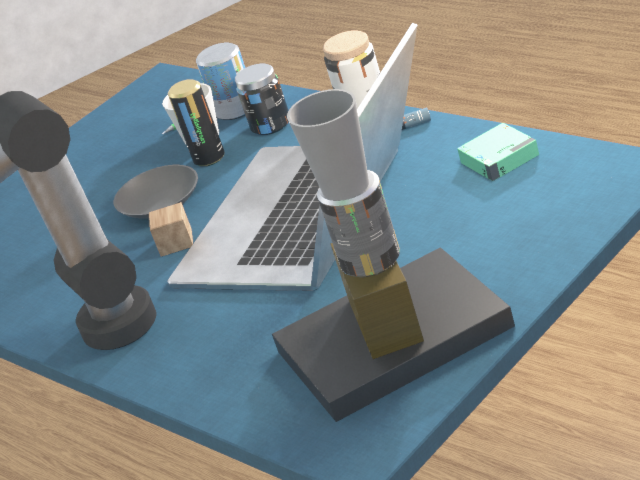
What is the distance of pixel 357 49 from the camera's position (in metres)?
2.17

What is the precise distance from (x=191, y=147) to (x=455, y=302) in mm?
663

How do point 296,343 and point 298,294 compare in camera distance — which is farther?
point 298,294

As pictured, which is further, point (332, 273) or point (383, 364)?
point (332, 273)

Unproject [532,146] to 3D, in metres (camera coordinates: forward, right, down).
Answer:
(2.016, 0.300, -0.132)

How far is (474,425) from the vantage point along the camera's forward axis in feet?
9.65

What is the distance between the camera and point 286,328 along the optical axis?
70.76 inches

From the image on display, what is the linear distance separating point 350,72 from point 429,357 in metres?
0.64

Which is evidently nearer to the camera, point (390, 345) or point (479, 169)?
point (390, 345)

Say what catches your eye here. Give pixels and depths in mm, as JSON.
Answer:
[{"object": "jar", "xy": [262, 99], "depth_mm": 2257}, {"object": "cup", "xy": [331, 142], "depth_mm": 1568}]

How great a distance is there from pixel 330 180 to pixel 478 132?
0.58 meters

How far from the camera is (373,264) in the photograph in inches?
65.50

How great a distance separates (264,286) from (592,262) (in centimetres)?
44.0

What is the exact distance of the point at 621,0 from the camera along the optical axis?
14.133 feet

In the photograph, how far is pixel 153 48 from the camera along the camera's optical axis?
195.45 inches

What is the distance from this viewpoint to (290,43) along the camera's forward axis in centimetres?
469.5

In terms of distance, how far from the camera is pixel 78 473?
316.5 centimetres

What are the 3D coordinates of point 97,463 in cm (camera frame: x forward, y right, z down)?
(317.5, -49.5, 49.7)
